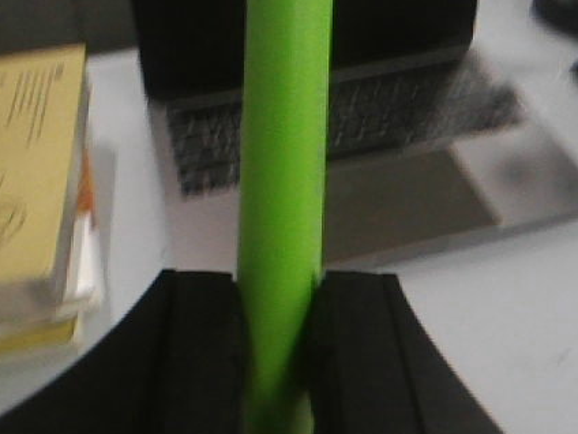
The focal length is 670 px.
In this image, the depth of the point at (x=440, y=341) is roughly 41 centimeters.
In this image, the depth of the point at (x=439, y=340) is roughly 41 centimeters.
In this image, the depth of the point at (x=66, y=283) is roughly 39 centimeters.
